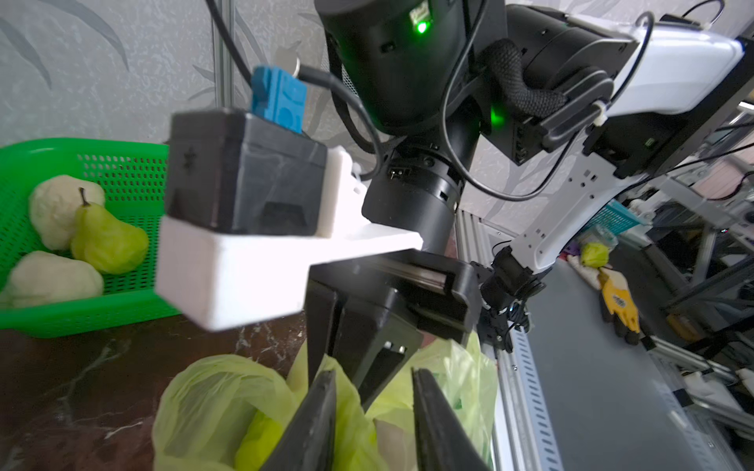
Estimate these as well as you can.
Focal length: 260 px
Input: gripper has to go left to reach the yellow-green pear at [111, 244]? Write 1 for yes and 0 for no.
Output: 1
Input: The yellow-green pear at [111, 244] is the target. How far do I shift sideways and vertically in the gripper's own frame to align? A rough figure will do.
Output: Go 33 cm to the left and 7 cm down.
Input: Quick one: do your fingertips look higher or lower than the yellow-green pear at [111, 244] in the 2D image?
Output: The fingertips are lower in the 2D image.
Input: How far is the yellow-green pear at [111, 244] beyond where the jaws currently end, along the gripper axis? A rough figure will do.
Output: 23 cm more.
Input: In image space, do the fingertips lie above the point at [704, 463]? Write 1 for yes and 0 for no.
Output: 1.
